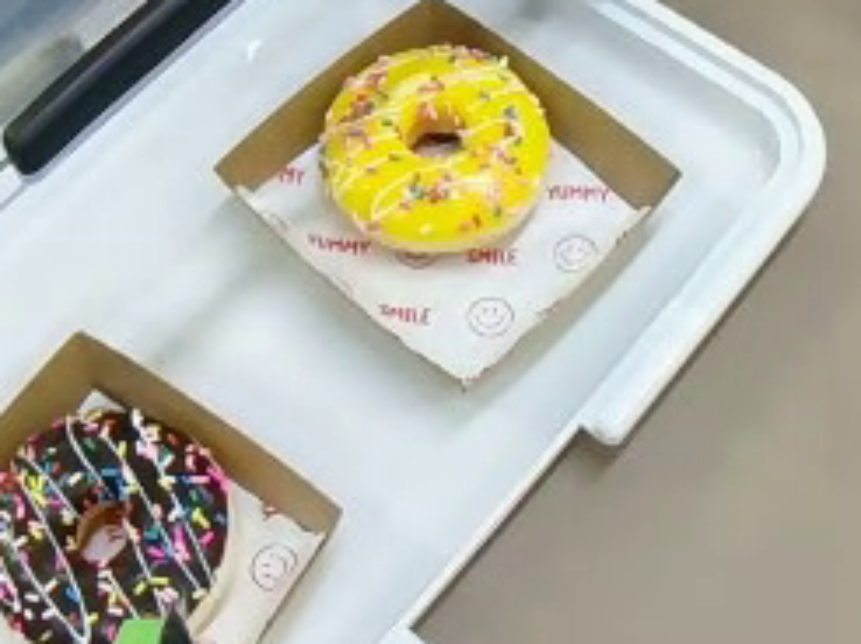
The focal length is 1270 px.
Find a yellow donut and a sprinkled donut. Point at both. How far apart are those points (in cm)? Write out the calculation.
Yellow donut: pixel (467, 194), depth ≈ 49.1 cm
Sprinkled donut: pixel (106, 512), depth ≈ 42.1 cm
Difference in the image plane ≈ 16.8 cm
Depth difference = 49.1 - 42.1 = 7.0 cm
Distance = √(difference in the image plane² + depth difference²) = √(16.8² + 7.0²) = 18.2 cm
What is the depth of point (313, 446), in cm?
47.4
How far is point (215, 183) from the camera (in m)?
0.532
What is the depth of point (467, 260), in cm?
50.9
